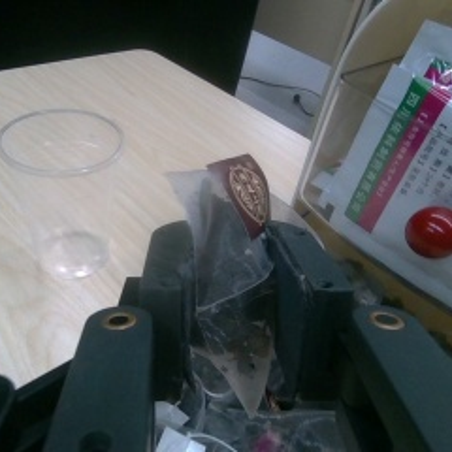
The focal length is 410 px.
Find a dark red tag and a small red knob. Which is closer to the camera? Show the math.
Dark red tag: at (238, 172), depth ≈ 10.5 cm
Small red knob: at (435, 230), depth ≈ 13.2 cm
Compare the depths: 10.5 < 13.2
Answer: dark red tag
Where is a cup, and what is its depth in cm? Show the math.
Position in the image: (59, 145)
Endpoints: (59, 110), (59, 277)
Size in pixels = 277 - 110 = 167 px
True size ≈ 11.0 cm
Distance from the camera = focal length · true size / size in pixels = 410 · 11.0 / 167 = 27.0 cm
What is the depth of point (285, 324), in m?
0.086
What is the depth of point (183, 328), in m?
0.077
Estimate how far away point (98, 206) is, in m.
0.242
